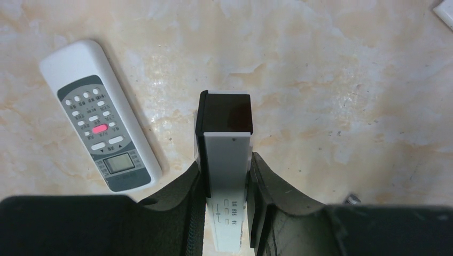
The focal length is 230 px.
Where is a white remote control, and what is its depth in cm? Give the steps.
Location: (76, 69)
Opposite edges: (64, 47), (141, 188)
Apparent span = √((141 - 64)² + (188 - 47)²) = 161 px
Actual span ≈ 13.0 cm
Distance = focal length · actual span / apparent span = 230 · 13.0 / 161 = 18.6 cm
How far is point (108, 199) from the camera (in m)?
0.034
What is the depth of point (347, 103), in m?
0.177
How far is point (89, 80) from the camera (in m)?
0.181
